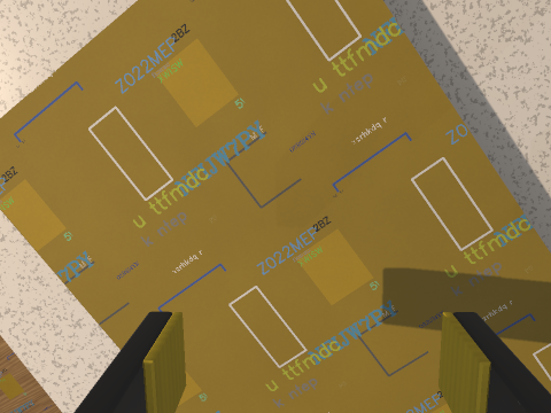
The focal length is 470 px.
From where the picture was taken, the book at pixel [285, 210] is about 0.16 metres away.
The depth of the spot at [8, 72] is 0.17 metres.
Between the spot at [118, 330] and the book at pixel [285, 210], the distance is 0.08 metres.
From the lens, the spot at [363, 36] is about 0.15 metres away.
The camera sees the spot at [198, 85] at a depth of 0.15 metres.
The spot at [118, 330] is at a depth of 0.18 metres.
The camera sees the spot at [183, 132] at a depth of 0.16 metres.
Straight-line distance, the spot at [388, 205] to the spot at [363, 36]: 0.06 metres.
